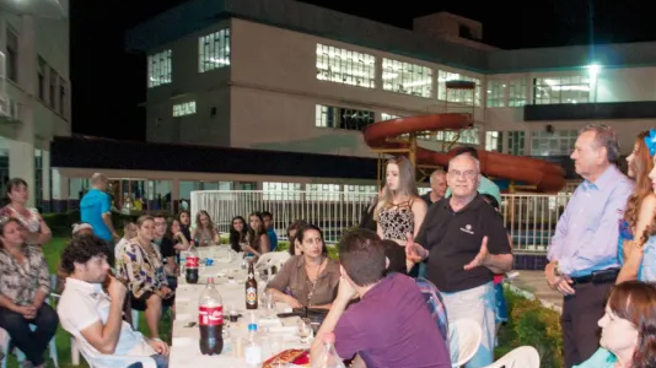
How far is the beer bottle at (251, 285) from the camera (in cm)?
529.7
